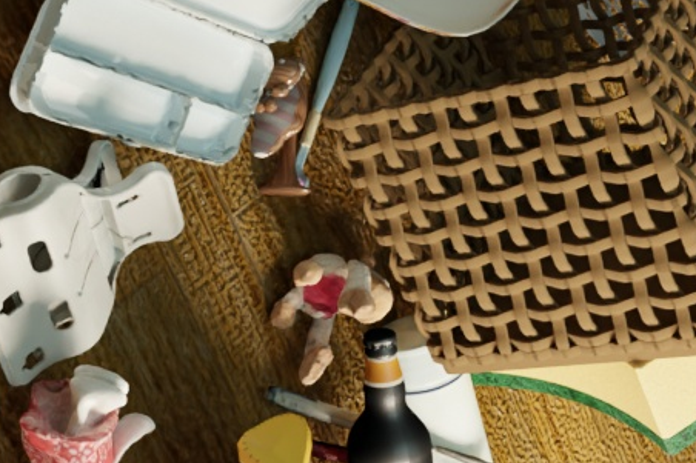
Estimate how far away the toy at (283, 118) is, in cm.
99.0
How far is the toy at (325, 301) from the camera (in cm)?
101.5
